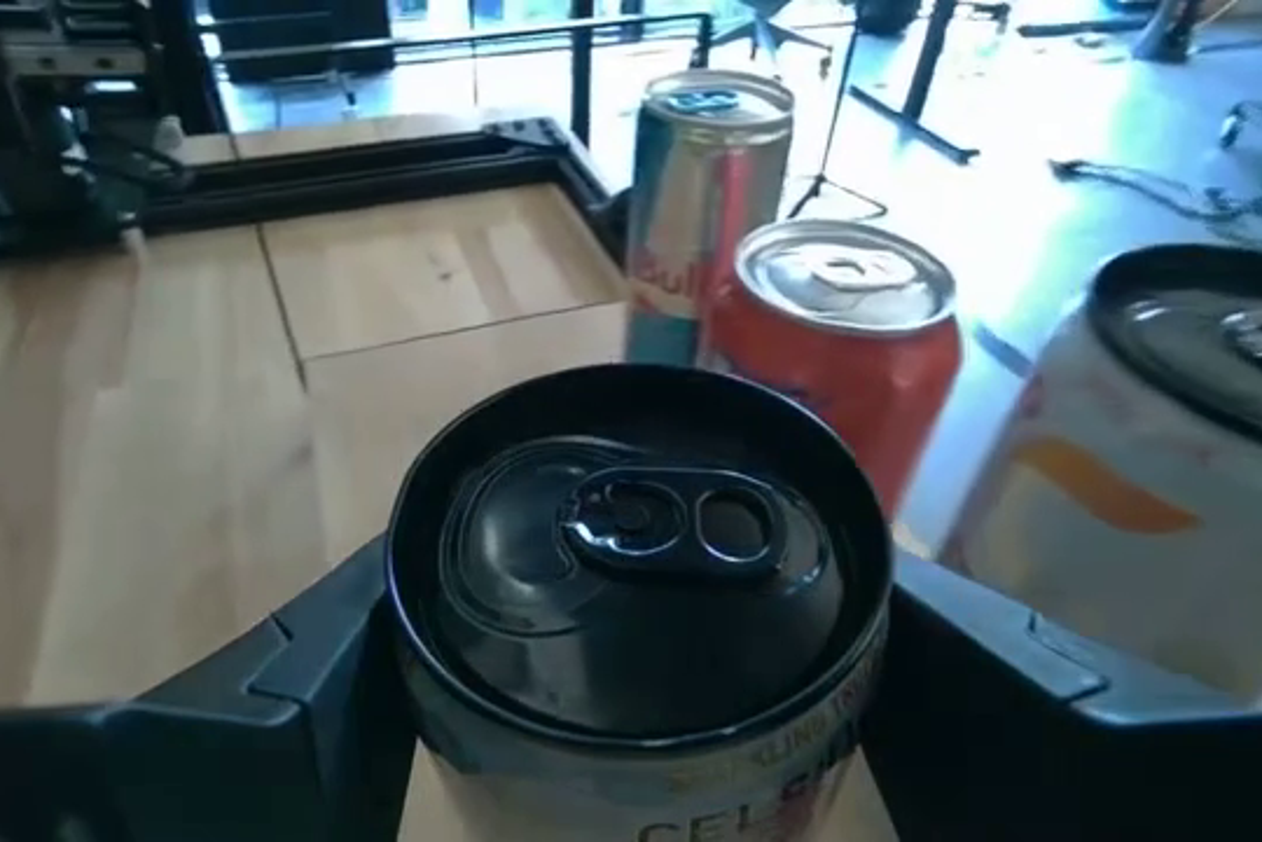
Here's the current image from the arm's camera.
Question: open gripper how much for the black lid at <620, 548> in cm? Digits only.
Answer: 5.2

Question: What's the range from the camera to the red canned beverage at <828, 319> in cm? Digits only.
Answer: 17.2

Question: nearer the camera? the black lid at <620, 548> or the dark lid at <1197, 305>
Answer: black lid

